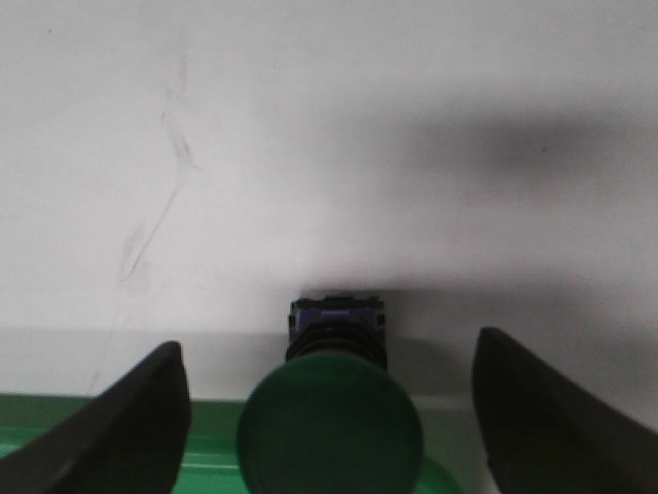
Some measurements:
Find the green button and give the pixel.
x=331, y=432
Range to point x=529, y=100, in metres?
The depth is 0.170 meters.
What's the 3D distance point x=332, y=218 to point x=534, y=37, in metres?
They're about 0.090 meters apart.
